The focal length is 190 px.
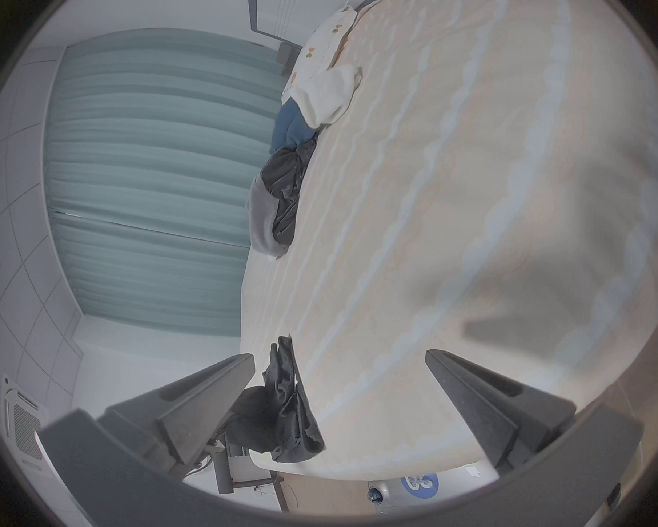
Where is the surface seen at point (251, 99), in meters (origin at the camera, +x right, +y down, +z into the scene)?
(-0.589, -1.210, 1.068)

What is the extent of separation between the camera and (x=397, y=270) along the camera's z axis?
153 millimetres

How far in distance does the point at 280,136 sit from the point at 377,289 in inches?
17.38

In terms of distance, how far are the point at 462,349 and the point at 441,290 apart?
4.1 cm

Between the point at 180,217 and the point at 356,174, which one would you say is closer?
the point at 356,174

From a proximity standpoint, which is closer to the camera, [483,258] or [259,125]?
[483,258]

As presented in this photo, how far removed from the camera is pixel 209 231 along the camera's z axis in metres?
1.58

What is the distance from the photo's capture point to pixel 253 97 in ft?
3.49

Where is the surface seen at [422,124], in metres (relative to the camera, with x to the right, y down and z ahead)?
(0.087, -0.130, 0.140)

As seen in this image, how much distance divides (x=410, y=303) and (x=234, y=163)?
1.66m

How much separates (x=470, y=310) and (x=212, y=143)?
173.3cm

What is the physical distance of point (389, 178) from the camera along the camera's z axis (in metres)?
0.17

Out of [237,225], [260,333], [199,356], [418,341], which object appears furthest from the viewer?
[199,356]

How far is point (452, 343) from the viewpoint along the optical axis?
101 millimetres

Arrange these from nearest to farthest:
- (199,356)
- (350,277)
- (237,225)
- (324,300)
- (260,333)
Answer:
(350,277), (324,300), (260,333), (237,225), (199,356)

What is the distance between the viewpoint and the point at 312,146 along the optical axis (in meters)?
0.42

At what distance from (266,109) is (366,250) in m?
1.58

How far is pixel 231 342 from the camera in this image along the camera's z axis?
2.52 metres

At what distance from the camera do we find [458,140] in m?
0.11

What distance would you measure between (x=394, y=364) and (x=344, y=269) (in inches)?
4.75

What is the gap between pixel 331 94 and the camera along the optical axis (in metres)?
0.27

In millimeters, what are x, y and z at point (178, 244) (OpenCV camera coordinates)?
(-1455, -181, 1534)

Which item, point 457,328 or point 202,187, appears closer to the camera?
point 457,328
